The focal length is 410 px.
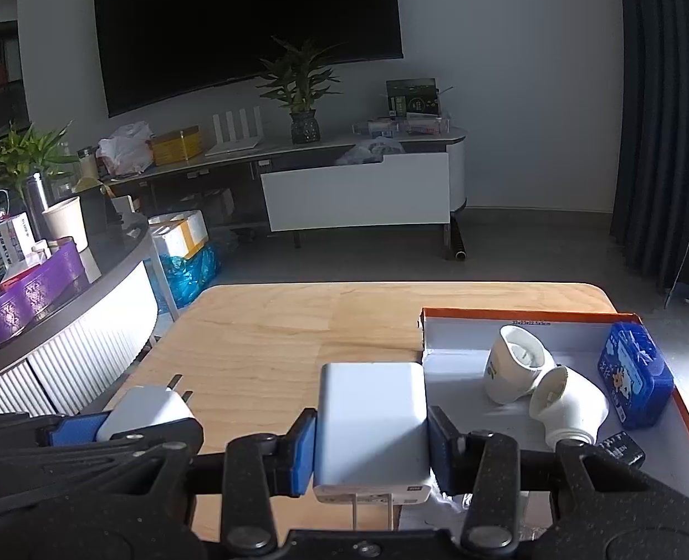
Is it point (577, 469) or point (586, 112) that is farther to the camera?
point (586, 112)

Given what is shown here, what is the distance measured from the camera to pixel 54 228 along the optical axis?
0.653m

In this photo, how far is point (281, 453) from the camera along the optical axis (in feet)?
0.303

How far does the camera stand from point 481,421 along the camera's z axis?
309 millimetres

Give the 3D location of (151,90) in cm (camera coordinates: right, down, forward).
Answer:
(-86.2, -85.2, 154.6)

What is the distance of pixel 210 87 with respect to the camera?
1.513 m

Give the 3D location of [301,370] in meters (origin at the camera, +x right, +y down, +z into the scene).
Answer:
(-0.044, 0.090, 0.406)

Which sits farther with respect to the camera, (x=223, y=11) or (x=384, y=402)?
(x=223, y=11)

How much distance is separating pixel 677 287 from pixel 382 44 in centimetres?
131.2

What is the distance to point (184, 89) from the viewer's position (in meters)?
1.520

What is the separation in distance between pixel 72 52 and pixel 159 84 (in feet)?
2.257

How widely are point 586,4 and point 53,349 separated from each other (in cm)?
188.5

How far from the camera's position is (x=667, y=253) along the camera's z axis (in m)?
0.995

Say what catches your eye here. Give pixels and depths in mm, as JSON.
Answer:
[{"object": "orange-rimmed box lid", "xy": [684, 420], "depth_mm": 214}, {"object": "white pipe elbow", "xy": [569, 407], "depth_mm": 248}, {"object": "blue box", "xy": [636, 376], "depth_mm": 258}, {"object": "white cup", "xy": [514, 365], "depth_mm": 289}, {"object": "larger white power adapter", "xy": [373, 426], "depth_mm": 117}]

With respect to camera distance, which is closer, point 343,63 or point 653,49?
point 653,49

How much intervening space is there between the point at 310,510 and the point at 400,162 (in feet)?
3.568

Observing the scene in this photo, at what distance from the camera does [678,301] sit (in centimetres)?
99.8

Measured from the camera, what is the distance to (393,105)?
143.3 cm
